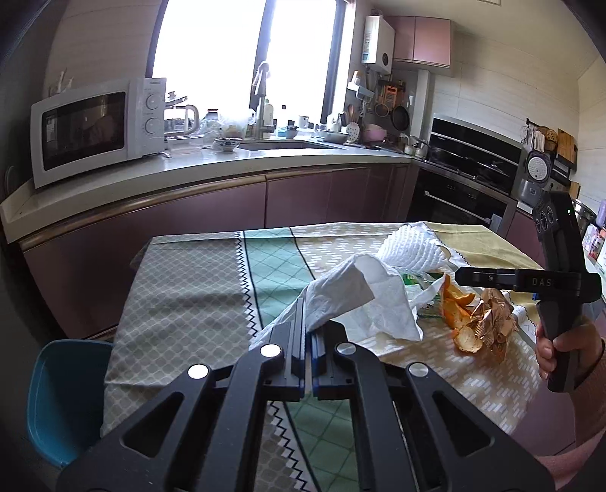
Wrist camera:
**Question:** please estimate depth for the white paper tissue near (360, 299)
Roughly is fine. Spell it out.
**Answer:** Ten centimetres.

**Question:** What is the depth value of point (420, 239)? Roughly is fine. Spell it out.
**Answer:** Thirty-two centimetres.

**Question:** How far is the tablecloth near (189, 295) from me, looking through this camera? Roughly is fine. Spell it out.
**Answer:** Twenty-four centimetres.

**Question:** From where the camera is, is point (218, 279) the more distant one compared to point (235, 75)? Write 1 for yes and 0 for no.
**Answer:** 0

